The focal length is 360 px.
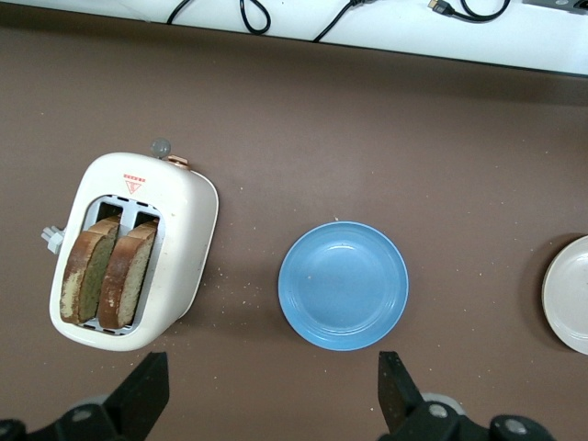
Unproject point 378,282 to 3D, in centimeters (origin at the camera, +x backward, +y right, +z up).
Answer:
(-55.5, 12.6, -9.0)

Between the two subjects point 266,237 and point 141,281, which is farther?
point 266,237

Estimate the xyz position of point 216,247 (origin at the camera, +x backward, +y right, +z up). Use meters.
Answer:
(-0.552, -0.125, -0.036)

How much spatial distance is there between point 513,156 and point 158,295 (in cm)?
56.7

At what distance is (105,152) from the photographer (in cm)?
53.9

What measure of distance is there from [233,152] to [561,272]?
56.1 centimetres

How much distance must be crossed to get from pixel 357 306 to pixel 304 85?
354 millimetres

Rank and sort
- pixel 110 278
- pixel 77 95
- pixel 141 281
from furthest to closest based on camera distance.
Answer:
1. pixel 77 95
2. pixel 141 281
3. pixel 110 278

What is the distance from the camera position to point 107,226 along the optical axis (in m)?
0.37

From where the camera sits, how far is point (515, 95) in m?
0.57

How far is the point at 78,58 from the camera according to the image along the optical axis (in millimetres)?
534

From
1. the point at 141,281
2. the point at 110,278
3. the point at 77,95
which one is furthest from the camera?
the point at 77,95

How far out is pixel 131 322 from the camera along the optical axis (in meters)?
0.40

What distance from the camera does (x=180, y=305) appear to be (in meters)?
0.46

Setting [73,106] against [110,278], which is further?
[73,106]

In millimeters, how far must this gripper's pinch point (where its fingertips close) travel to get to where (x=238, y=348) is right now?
423

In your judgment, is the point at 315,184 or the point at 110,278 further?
the point at 315,184

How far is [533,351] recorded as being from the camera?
1.911ft

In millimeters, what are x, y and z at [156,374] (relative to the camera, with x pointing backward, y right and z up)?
(-138, -55, -59)

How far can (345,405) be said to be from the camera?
22.39 inches

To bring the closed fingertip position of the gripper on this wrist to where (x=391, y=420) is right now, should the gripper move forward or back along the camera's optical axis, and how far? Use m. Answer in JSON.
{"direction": "back", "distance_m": 0.037}

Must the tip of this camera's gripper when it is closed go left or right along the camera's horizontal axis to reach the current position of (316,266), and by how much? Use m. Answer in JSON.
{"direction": "right", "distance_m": 0.040}

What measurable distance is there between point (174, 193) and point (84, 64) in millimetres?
316

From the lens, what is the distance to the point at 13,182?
0.53 m

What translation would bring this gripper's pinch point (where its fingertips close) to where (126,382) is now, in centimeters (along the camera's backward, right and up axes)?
(4.2, -4.9, 0.7)

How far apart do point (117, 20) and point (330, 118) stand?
35.6cm

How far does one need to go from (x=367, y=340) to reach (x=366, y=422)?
144mm
